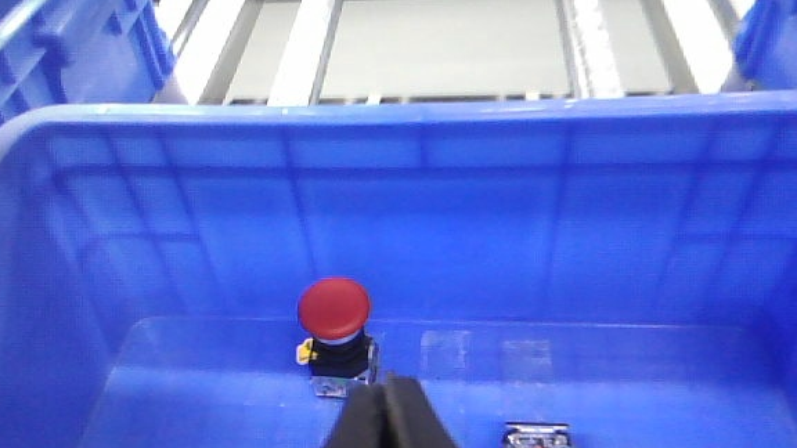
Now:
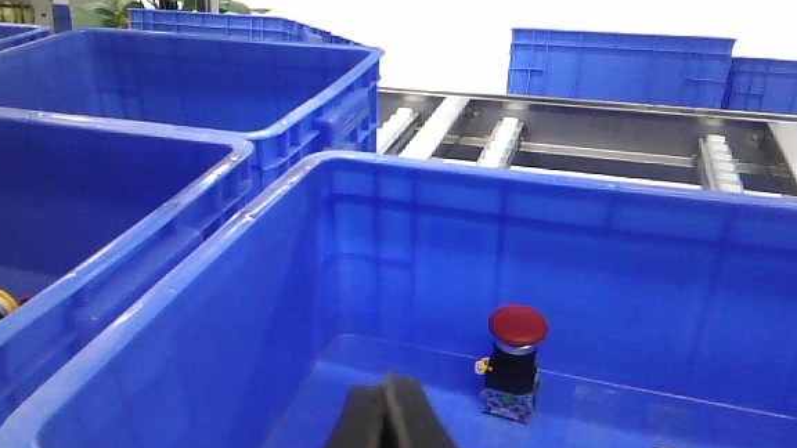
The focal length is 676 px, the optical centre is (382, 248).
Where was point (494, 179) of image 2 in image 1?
[267, 126]
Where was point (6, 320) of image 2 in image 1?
out of view
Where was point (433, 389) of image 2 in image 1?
[260, 375]
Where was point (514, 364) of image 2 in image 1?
[337, 353]
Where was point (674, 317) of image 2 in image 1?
[520, 249]
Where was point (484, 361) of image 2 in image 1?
[307, 345]
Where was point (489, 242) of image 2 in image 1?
[283, 200]
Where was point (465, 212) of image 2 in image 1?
[242, 169]
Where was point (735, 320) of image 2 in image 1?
[589, 243]
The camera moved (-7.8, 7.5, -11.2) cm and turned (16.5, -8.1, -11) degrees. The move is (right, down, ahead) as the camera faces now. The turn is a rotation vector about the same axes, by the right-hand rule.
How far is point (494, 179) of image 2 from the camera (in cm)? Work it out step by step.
Match in image 1: (267, 126)
Lens distortion: small
Corrected for the turn = (267, 126) rotated by (-16.5, 8.1, 11) degrees = (371, 312)
Parallax in y = 312 - 179 = 133 px
Pixels from centre = 312 - 248 = 64 px
Depth = (focal length * move down - pixels from centre * move ahead) / parallax = (676 * 7.5 - 64 * (-11.2)) / 133 = (5070 - (-716.8)) / 133 = 5786.8 / 133 = 43.5 cm
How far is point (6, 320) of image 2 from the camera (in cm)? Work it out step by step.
Match in image 1: out of view, so can't triangulate
Depth: about 30.8 cm
